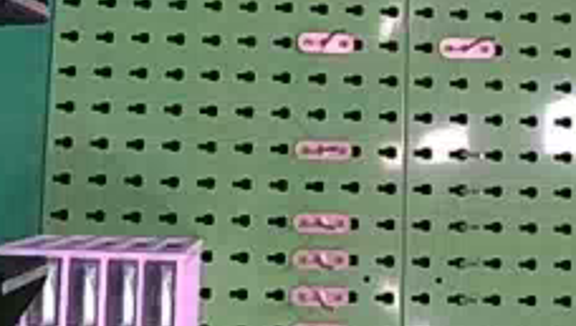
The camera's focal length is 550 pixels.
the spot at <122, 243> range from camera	0.673 m
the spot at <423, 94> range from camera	0.760 m
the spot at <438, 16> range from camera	0.763 m
